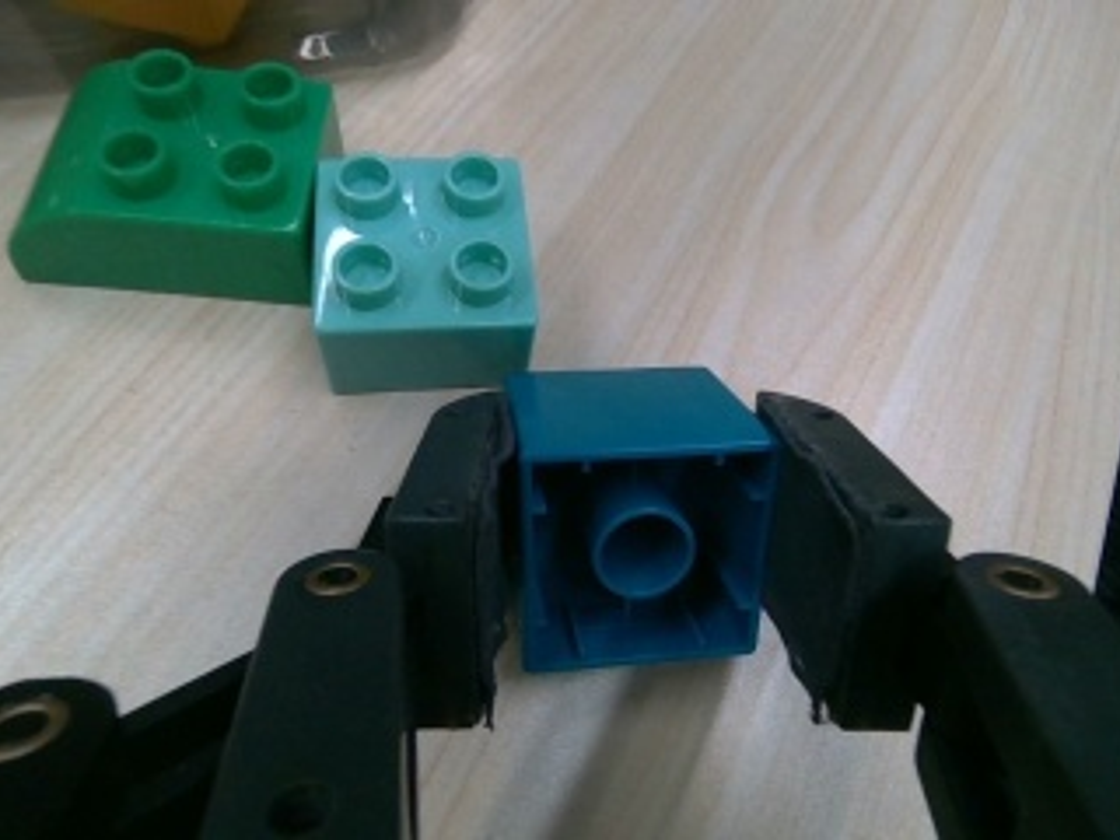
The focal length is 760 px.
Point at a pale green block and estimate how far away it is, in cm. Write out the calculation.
Pixel: (421, 264)
Endpoints: (425, 159), (425, 390)
Size in the image = 390 − 159 = 231 px
Real size ≈ 3.6 cm
Distance from the camera = focal length × real size / size in the image = 760 × 3.6 / 231 = 11.8 cm
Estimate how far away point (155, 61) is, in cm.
11.7
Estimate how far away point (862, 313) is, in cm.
14.2
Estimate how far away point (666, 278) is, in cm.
14.0
